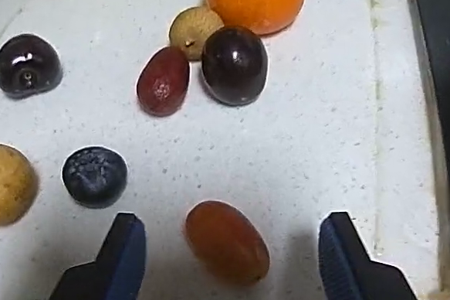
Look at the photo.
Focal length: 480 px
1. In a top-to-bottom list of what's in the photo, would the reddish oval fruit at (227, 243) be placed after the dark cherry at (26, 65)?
yes
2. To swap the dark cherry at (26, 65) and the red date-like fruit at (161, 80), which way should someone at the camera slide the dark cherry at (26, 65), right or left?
right
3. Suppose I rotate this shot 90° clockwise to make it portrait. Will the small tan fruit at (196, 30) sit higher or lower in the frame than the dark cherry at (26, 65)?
lower
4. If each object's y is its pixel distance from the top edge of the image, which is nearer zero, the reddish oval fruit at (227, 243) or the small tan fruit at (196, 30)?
the small tan fruit
